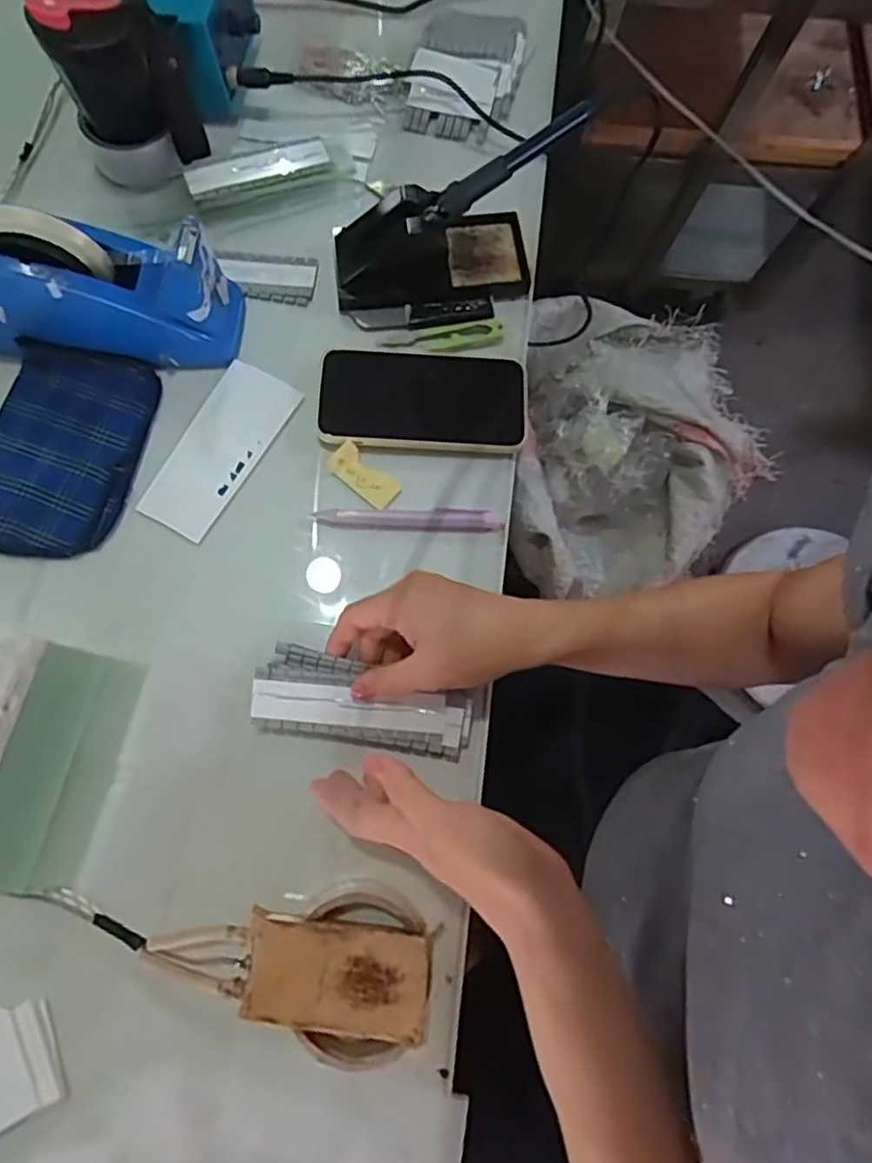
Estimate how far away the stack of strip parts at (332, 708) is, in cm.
43.7
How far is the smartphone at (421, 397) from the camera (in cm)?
51.8
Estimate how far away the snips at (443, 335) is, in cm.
54.2
